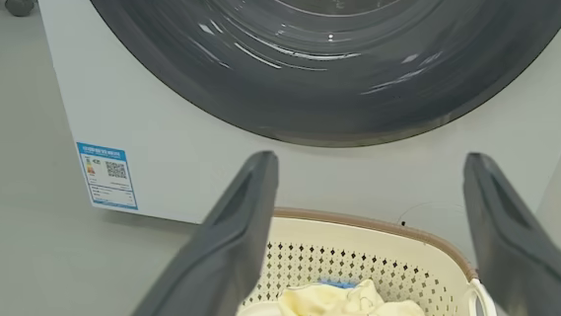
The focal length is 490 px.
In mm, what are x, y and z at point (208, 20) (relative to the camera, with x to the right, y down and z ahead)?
(-71, -136, 488)

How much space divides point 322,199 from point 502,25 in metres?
0.311

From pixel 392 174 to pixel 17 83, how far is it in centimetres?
80.2

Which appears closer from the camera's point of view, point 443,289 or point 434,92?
point 434,92

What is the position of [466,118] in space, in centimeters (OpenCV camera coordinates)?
(19.5, -4.0, 49.0)

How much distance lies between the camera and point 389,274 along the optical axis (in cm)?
55.9

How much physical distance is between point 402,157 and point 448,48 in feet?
0.516

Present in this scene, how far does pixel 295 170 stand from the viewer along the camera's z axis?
591mm

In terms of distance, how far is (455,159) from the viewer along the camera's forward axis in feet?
1.724

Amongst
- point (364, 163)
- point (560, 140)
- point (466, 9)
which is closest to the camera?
point (466, 9)

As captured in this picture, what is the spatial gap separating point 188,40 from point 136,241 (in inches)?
12.81

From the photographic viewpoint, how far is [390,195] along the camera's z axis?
1.907ft

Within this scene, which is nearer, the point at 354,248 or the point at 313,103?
the point at 313,103

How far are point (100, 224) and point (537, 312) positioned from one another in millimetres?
721

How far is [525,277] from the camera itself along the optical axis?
0.239 feet

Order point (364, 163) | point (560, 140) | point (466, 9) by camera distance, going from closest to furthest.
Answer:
point (466, 9)
point (560, 140)
point (364, 163)

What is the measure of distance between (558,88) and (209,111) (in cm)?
35.8

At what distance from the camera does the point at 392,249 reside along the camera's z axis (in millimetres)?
546

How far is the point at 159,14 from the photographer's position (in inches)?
18.96

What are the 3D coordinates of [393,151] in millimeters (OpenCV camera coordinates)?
(127, -6, 540)

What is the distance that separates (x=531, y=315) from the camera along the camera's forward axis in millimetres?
69

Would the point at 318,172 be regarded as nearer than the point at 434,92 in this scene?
No

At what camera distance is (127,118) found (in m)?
0.602
